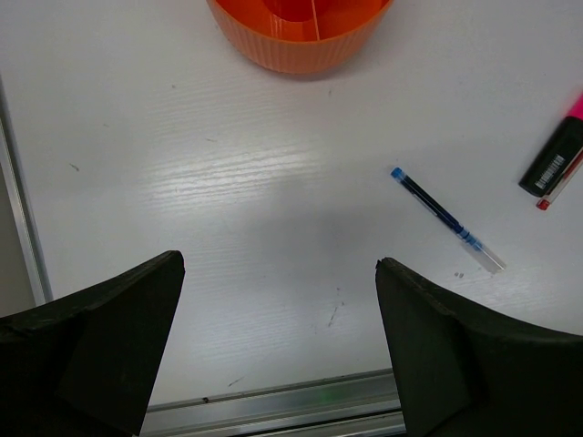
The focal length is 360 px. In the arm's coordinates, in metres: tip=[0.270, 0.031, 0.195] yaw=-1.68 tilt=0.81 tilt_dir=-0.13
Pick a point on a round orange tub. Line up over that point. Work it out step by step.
Round orange tub: at (296, 25)
Where the gripper would land: (281, 226)
Offset right in the picture ≈ 0.013 m
Offset up in the picture ≈ 0.168 m
Picture right, in the arm's axes = (cos(yaw), sin(yaw)) = (cos(-1.68), sin(-1.68)) = (-0.109, -0.994)
Picture up, in the arm's axes = (-sin(yaw), cos(yaw)) = (0.994, -0.109)
Move = offset right * picture right + offset up * picture up = 0.013 * (-0.109, -0.994) + 0.168 * (0.994, -0.109) = (0.166, -0.031) m
Goal = tip + move = (0.270, 0.031) + (0.166, -0.031) = (0.436, 0.000) m
Length of the move = sqrt(0.166^2 + (-0.031)^2) = 0.169 m
Lined up to begin with (within 0.02 m)? 0.169 >= 0.02, so no
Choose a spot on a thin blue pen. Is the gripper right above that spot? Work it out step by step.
Thin blue pen: at (476, 248)
Where the gripper would land: (281, 226)
Offset right in the picture ≈ 0.186 m
Offset up in the picture ≈ -0.020 m
Picture right, in the arm's axes = (cos(yaw), sin(yaw)) = (cos(-1.68), sin(-1.68)) = (-0.109, -0.994)
Picture up, in the arm's axes = (-sin(yaw), cos(yaw)) = (0.994, -0.109)
Move = offset right * picture right + offset up * picture up = 0.186 * (-0.109, -0.994) + (-0.020) * (0.994, -0.109) = (-0.040, -0.183) m
Goal = tip + move = (0.270, 0.031) + (-0.040, -0.183) = (0.230, -0.152) m
Length of the move = sqrt((-0.040)^2 + (-0.183)^2) = 0.187 m
Lined up (within 0.02 m)? 0.187 >= 0.02, so no
